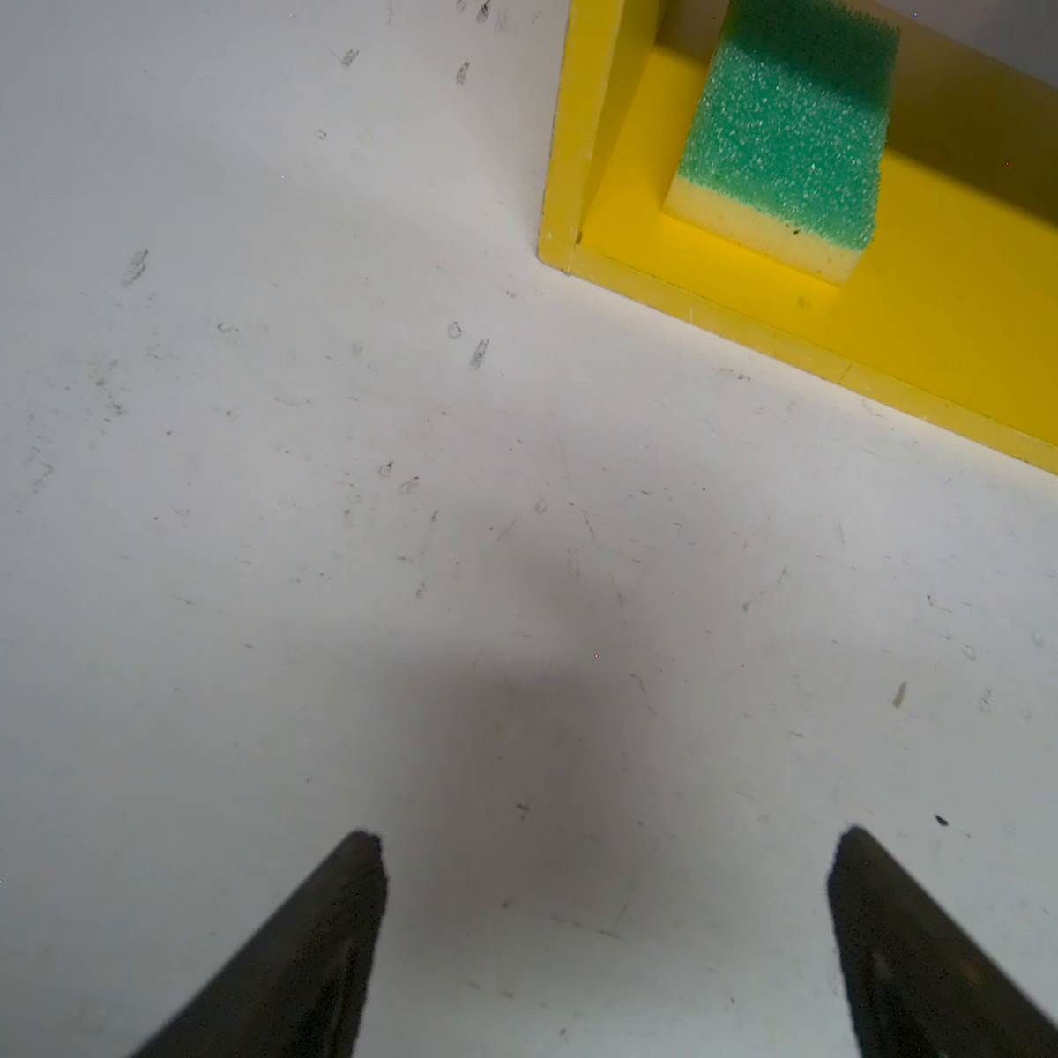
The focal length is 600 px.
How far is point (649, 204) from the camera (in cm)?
20.5
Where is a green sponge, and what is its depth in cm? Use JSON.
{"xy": [790, 137], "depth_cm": 20.0}
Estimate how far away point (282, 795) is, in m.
0.14
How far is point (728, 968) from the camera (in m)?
0.14
